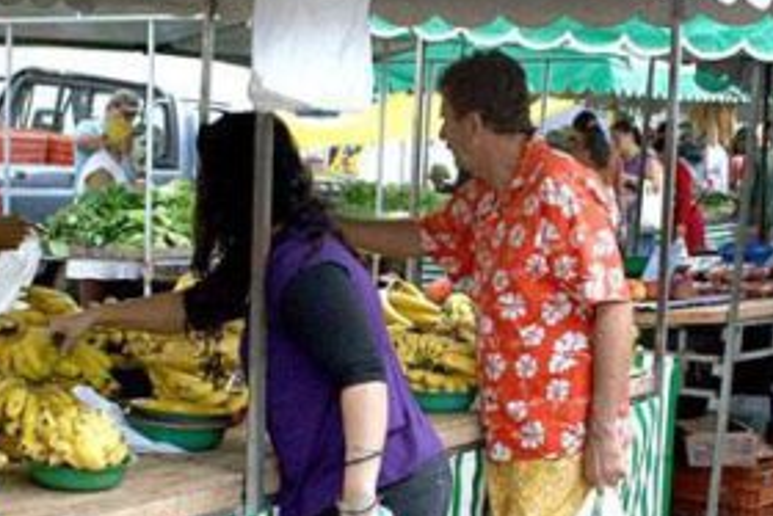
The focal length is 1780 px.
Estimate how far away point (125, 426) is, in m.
4.52
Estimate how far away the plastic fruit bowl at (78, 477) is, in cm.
393.8
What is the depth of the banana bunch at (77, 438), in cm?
397.1
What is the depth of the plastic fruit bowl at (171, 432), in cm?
451.2
